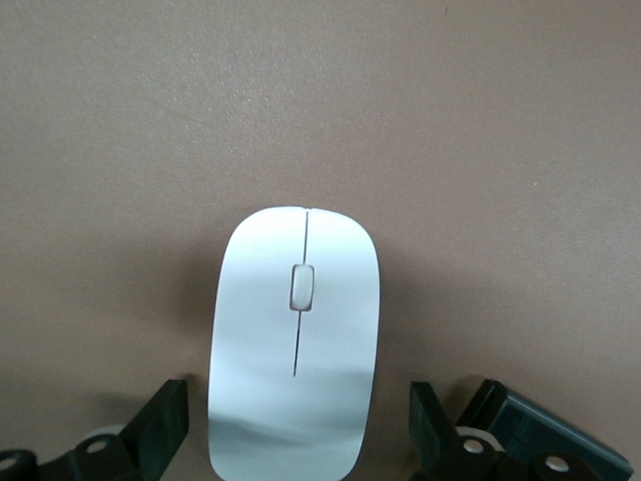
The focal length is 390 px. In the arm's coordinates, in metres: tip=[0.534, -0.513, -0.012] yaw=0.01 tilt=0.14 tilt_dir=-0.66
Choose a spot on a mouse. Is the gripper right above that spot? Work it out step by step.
Mouse: pixel (295, 342)
Going straight down, the gripper lands at: (299, 391)
Error right in the image ≈ -0.001 m
Error up in the image ≈ 0.029 m
Image right, in the arm's axes = (cos(yaw), sin(yaw)) = (cos(0.01), sin(0.01)) = (1.000, 0.010)
Image up, in the arm's axes = (-sin(yaw), cos(yaw)) = (-0.010, 1.000)
Move = error right × image right + error up × image up = -0.001 × (1.000, 0.010) + 0.029 × (-0.010, 1.000) = (-0.001, 0.029) m
Goal = tip + move = (0.534, -0.513) + (-0.001, 0.029) = (0.533, -0.484) m
Distance to move = √((-0.001)² + 0.029²) = 0.029 m
Lined up (within 0.02 m)? 0.029 ≥ 0.02, so no
